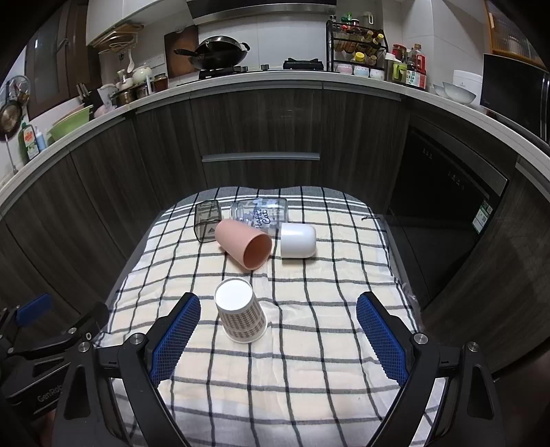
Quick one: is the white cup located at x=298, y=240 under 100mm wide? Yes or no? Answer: Yes.
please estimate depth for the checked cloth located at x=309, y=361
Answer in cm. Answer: About 27.0cm.
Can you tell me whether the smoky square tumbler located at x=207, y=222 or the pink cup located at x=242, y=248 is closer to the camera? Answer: I'd say the pink cup.
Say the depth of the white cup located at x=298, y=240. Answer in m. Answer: Estimated at 0.382m.
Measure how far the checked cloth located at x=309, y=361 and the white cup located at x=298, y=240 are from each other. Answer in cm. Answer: Close to 21.0cm.
